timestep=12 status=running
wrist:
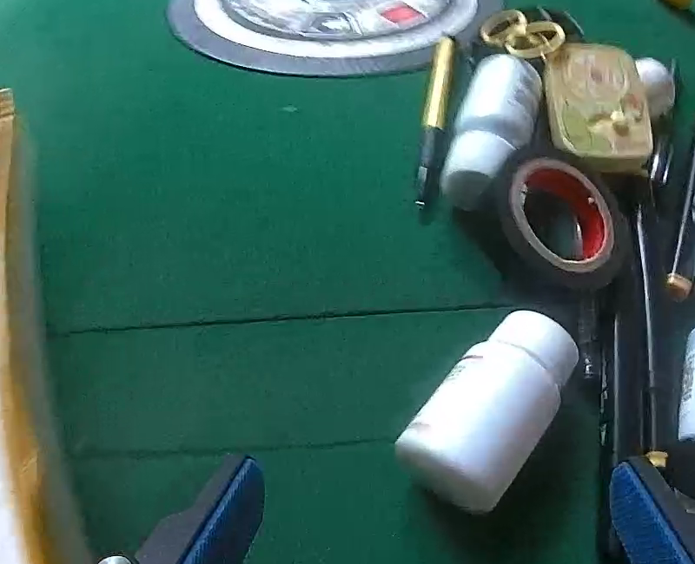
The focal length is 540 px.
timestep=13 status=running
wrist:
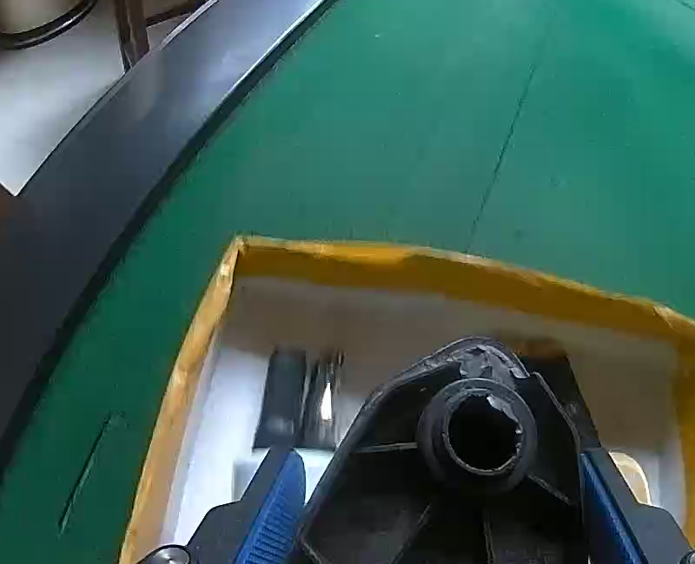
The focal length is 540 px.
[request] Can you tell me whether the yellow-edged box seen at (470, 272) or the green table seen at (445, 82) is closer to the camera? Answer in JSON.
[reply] {"result": "yellow-edged box"}
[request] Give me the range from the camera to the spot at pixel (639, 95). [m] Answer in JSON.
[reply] {"result_m": 0.300}
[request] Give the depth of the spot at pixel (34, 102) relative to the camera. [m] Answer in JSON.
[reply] {"result_m": 1.192}
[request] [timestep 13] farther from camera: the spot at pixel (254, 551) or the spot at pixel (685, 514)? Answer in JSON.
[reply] {"result": "spot at pixel (685, 514)"}
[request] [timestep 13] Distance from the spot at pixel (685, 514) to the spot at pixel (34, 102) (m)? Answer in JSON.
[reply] {"result_m": 1.527}
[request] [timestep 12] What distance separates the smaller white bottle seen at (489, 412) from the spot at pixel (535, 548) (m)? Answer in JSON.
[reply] {"result_m": 0.049}
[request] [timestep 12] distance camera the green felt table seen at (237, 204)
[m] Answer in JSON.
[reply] {"result_m": 0.216}
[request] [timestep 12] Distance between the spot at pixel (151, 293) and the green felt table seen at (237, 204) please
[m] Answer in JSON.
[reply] {"result_m": 0.051}
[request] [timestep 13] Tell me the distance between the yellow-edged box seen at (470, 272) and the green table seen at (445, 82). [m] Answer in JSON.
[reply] {"result_m": 0.148}
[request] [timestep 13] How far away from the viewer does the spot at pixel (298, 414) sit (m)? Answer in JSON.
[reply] {"result_m": 0.171}
